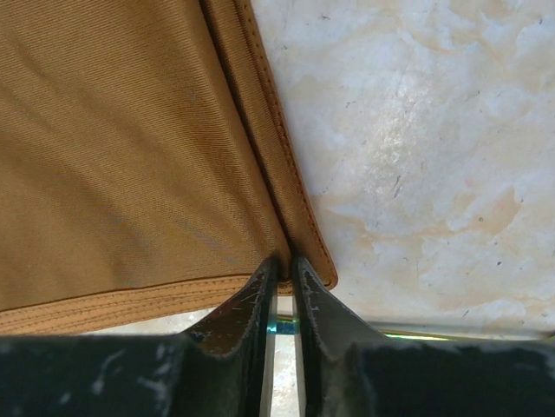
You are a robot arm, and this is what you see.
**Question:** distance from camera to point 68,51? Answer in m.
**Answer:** 0.128 m

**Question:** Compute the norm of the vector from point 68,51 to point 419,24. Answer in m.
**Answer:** 0.116 m

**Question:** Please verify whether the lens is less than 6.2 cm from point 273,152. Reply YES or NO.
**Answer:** NO

